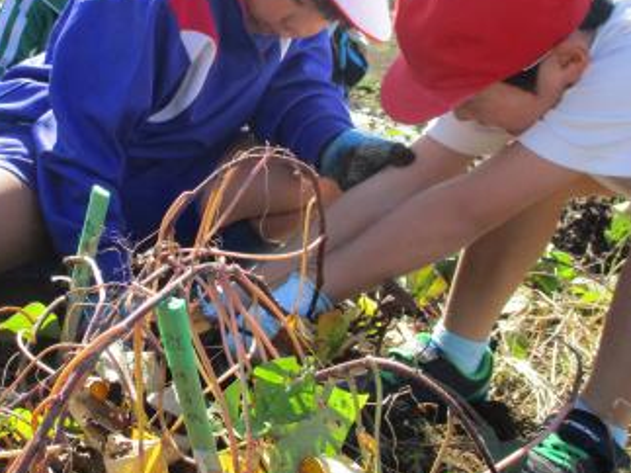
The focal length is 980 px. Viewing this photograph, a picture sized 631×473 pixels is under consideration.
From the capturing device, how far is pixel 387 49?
4.69 m

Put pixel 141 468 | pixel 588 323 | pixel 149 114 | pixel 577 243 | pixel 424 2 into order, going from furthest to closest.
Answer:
pixel 577 243 → pixel 588 323 → pixel 149 114 → pixel 424 2 → pixel 141 468

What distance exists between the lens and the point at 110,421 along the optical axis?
109 centimetres

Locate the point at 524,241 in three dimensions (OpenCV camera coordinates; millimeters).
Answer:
(345, 5, 1700)

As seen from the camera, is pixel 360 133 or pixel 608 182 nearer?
pixel 608 182

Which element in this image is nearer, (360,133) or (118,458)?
(118,458)

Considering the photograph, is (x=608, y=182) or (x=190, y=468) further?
(x=608, y=182)

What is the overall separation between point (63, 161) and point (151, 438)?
0.67 meters

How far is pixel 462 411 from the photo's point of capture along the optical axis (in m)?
1.12

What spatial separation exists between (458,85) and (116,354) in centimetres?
67

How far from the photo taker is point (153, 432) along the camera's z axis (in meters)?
1.10

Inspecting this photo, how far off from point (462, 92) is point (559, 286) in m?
0.81

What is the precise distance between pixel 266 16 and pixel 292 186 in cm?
34

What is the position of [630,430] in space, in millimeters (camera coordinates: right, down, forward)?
(509, 314, 1721)

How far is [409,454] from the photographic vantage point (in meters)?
1.46

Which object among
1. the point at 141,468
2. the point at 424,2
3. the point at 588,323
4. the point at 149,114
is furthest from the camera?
the point at 588,323

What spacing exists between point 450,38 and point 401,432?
0.59 m

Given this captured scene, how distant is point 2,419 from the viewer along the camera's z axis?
3.56 ft

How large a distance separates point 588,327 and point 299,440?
3.95 feet

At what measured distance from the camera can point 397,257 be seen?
60.4 inches

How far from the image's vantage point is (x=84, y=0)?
1.65 metres

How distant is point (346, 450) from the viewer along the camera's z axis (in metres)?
1.36

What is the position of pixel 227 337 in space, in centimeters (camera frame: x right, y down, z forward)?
(-9, 11, 106)
